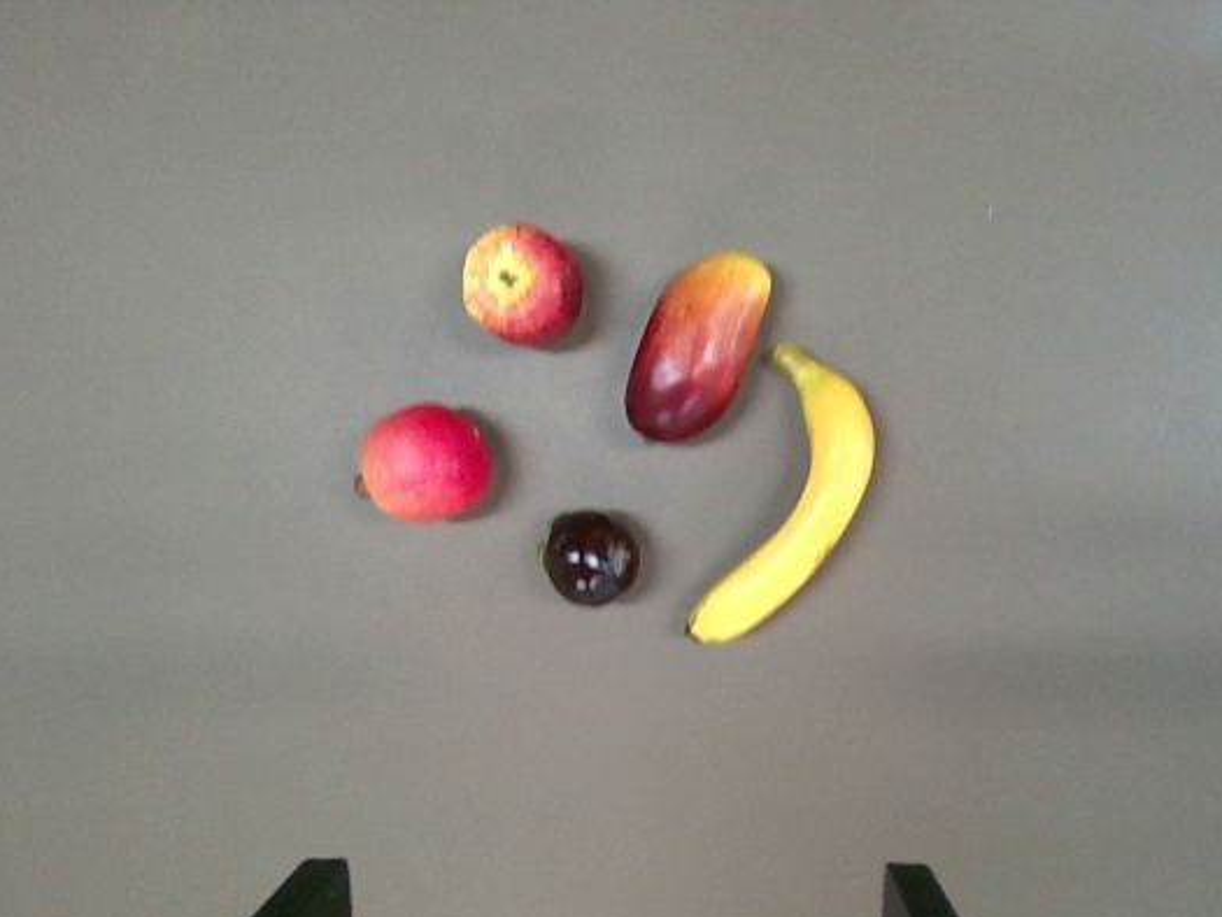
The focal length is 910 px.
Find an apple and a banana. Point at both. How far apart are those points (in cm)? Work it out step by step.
Apple: pixel (522, 285), depth: about 52.2 cm
Banana: pixel (808, 503), depth: about 53.8 cm
Difference in the image plane: about 21.0 cm
Depth difference = 53.8 - 52.2 = 1.6 cm
Distance = sqrt(difference in the image plane^2 + depth difference^2) = sqrt(21.0^2 + 1.6^2) = 21.1 cm
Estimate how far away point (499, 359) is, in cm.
59.2
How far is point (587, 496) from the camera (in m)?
0.595
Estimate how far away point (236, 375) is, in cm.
62.2
